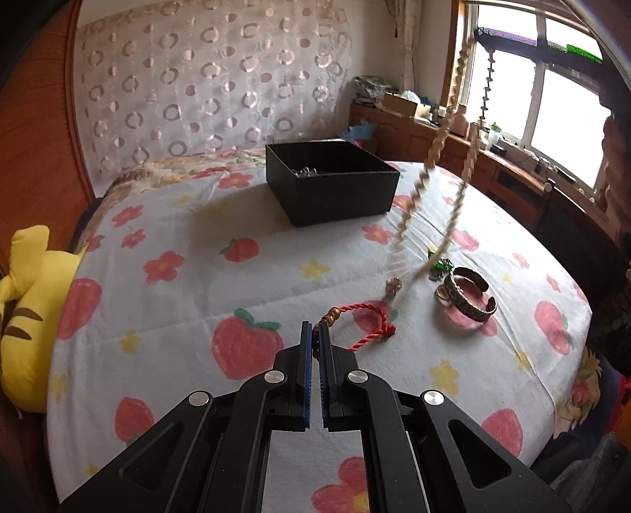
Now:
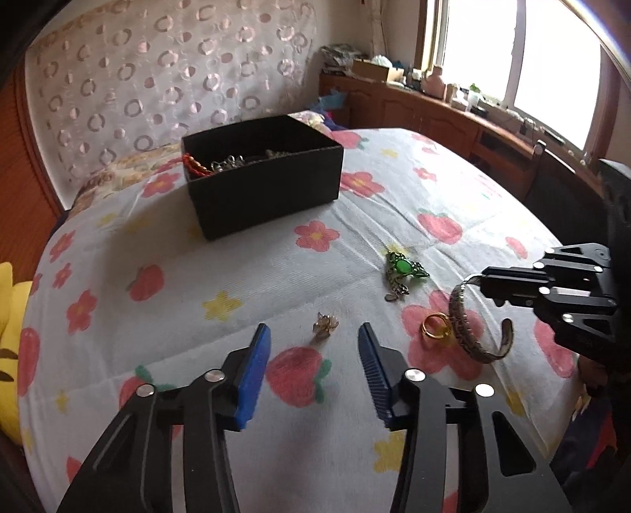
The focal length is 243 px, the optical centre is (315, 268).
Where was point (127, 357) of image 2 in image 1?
[225, 302]
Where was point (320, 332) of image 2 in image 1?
[389, 291]
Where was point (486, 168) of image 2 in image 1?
[501, 205]
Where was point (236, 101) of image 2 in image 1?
[271, 121]
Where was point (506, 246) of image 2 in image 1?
[513, 258]
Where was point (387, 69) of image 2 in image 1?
[415, 105]
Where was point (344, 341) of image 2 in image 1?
[405, 300]
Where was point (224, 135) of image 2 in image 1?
[300, 149]
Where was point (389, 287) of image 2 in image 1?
[431, 271]
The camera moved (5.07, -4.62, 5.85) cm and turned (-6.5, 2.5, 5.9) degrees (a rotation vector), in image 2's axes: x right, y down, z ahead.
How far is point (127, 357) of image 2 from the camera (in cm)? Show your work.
Match in image 1: (225, 302)
Lens distortion: too large to triangulate
Estimated depth: about 11.8 cm
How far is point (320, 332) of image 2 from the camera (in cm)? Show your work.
Match in image 1: (389, 291)
Lens distortion: small
Without the rotation = (389, 291) rotated by (6.5, -2.5, -5.9) degrees = (378, 256)
Shift in y = 256 - 332 = -76 px
Pixels from centre = 256 - 268 = -12 px
Depth = (focal length * move down - pixels from centre * move ahead) / shift = (243 * (-4.62) - (-12) * 5.85) / (-76) = (-1122.66 - (-70.2)) / (-76) = -1052.46 / (-76) = 13.8 cm
